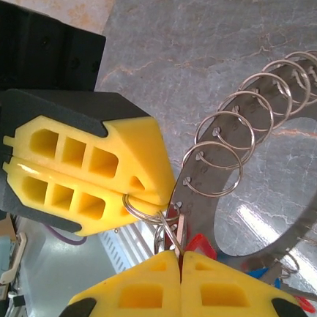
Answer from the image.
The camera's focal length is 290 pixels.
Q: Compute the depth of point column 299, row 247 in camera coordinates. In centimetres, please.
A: I'd say 25.1 centimetres.
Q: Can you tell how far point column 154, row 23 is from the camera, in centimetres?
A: Looks like 49.6 centimetres.
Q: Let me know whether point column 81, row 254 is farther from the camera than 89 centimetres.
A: No
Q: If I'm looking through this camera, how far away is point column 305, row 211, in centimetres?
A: The camera is 25.1 centimetres from point column 305, row 211.
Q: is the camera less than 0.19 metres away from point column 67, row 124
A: Yes
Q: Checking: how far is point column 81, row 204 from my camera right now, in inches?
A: Somewhere near 4.6 inches.
